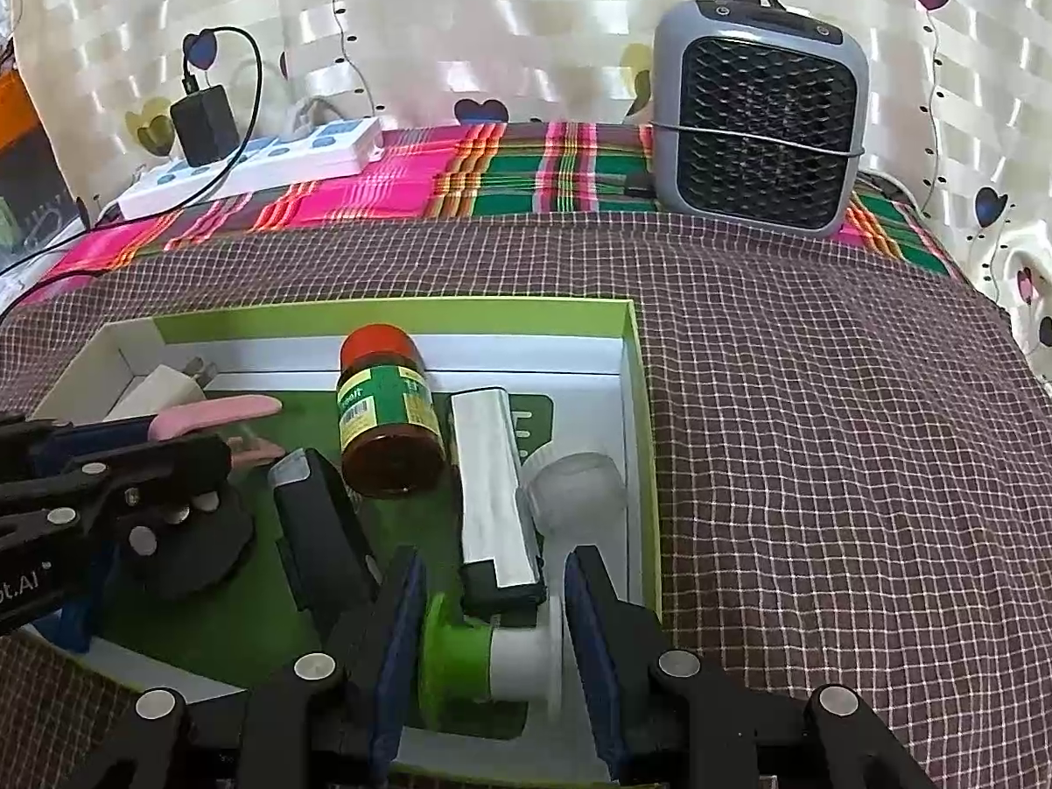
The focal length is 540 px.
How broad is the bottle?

29 mm

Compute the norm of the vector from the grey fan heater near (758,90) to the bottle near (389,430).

236 mm

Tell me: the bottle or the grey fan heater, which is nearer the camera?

The bottle

